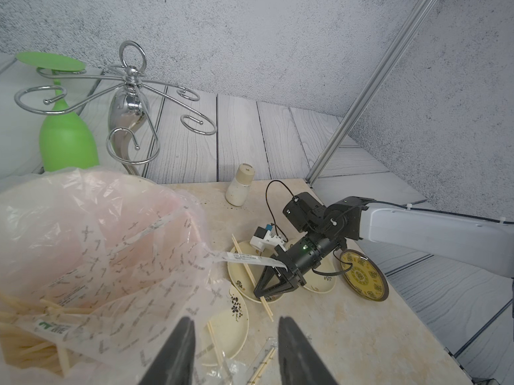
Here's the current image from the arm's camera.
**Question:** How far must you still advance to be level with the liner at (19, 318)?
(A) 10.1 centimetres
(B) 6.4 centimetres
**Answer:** (B) 6.4 centimetres

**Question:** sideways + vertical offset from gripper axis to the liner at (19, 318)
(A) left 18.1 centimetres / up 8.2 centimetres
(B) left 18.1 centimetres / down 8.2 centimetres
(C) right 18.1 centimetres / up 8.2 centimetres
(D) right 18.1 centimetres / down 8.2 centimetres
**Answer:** (B) left 18.1 centimetres / down 8.2 centimetres

